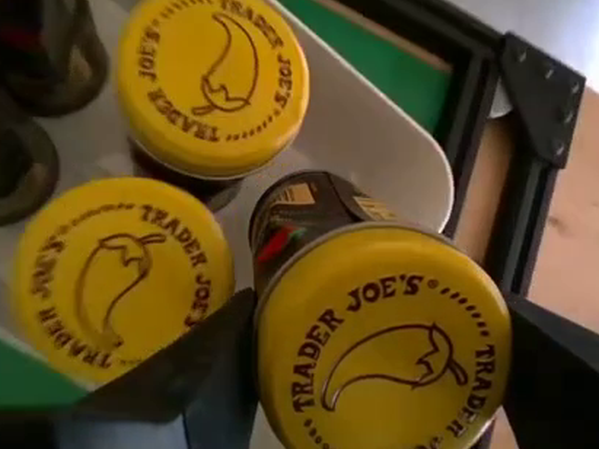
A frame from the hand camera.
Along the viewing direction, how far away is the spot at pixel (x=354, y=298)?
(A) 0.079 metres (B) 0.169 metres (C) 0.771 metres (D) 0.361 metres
A
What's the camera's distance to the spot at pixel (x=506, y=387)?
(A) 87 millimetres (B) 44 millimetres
A
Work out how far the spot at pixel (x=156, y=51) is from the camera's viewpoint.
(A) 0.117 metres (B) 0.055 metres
A
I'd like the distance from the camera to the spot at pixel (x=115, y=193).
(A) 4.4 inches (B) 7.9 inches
A
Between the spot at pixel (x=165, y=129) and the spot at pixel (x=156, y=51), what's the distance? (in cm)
1.9 centimetres.
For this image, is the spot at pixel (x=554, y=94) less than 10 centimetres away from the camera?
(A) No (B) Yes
A
